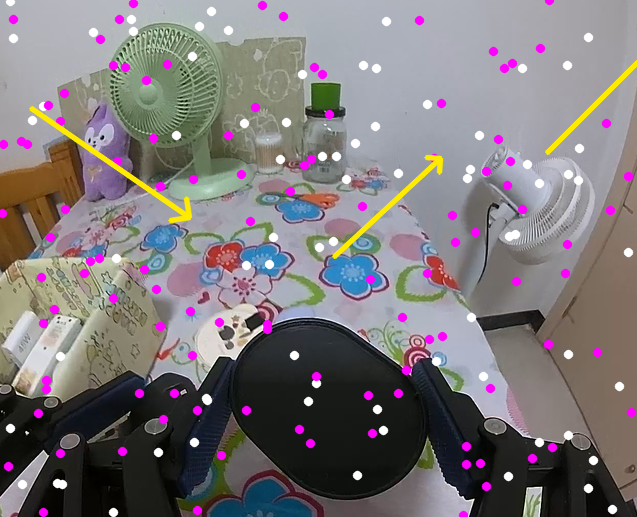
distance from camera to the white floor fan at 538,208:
0.58 metres
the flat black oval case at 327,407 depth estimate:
0.10 metres
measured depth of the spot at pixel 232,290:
0.35 metres
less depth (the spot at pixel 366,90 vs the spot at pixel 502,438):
The spot at pixel 502,438
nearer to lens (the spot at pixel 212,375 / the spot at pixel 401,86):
The spot at pixel 212,375
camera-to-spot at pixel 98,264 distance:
0.24 metres
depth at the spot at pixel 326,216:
0.48 metres
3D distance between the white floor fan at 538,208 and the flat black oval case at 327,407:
0.70 metres
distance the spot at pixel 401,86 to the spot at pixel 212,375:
0.69 metres
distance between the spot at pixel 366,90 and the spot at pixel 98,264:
0.61 metres
